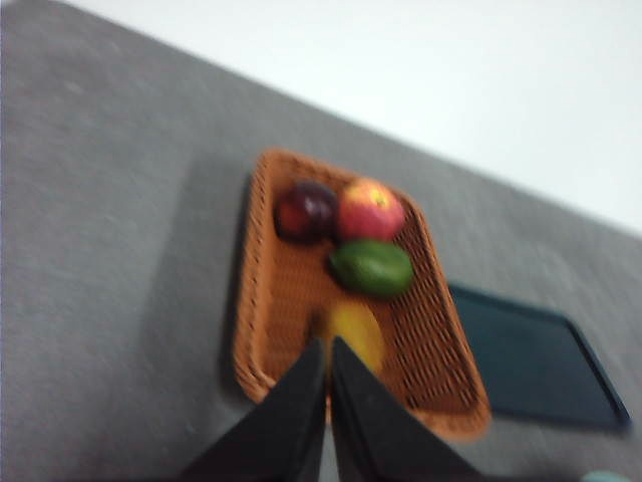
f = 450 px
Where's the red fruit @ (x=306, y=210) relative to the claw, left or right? Left
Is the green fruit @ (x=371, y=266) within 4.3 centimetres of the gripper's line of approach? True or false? False
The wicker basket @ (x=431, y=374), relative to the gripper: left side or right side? Right
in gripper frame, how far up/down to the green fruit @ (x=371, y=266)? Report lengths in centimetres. 9.6 centimetres down
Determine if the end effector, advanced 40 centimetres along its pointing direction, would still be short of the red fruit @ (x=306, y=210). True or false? False
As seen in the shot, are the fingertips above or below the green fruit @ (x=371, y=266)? Below
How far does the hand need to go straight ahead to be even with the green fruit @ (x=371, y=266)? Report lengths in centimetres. About 27.6 centimetres
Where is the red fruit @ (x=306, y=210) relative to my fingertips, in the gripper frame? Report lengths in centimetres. 2.2 centimetres to the left; 4.9 centimetres down; 30.0 centimetres forward
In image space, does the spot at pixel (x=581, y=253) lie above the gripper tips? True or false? True
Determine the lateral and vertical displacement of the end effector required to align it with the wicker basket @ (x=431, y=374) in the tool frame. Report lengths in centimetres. 8.5 centimetres to the right; 16.6 centimetres down
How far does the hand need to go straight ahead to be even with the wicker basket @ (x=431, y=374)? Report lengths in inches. About 8.4 inches
